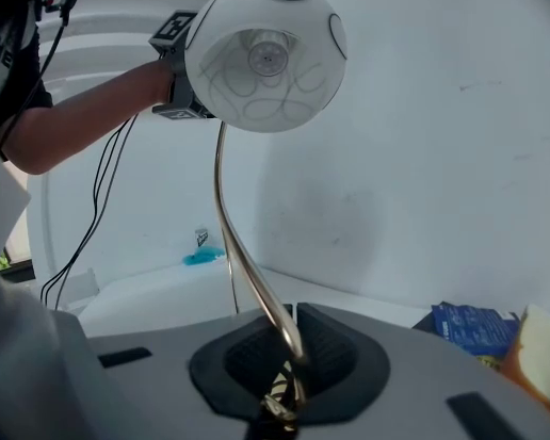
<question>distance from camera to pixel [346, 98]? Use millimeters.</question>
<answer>238 mm from the camera.</answer>
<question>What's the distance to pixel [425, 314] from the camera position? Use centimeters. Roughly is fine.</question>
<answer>About 15 cm from the camera.</answer>
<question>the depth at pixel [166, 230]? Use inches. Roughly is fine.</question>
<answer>I'd estimate 28 in.</answer>
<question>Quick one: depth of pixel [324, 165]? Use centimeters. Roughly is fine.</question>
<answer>Maybe 30 cm.</answer>
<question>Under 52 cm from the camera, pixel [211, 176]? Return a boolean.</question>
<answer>False</answer>
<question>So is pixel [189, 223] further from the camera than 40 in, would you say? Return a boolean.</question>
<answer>False</answer>
